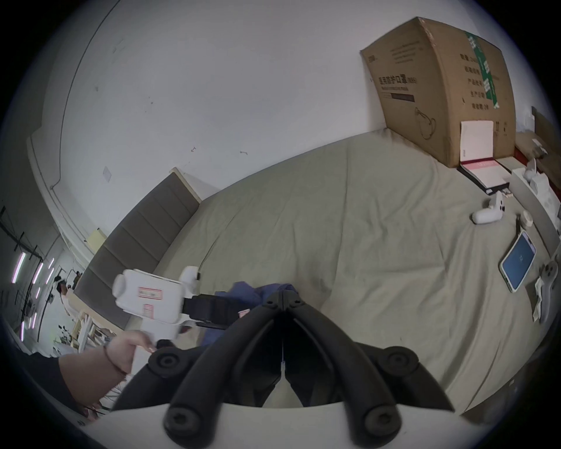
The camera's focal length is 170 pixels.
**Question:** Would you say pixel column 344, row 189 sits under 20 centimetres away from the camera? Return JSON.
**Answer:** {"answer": false}

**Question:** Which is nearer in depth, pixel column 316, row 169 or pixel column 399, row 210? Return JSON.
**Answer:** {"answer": "pixel column 399, row 210"}

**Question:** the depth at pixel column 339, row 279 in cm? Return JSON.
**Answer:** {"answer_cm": 30.4}

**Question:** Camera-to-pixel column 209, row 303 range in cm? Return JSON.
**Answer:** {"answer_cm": 21.1}

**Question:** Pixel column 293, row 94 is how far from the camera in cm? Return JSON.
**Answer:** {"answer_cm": 75.2}

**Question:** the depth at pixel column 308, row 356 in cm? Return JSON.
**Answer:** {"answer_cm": 6.6}

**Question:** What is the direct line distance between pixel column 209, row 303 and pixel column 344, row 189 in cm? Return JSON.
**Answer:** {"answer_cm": 48.6}

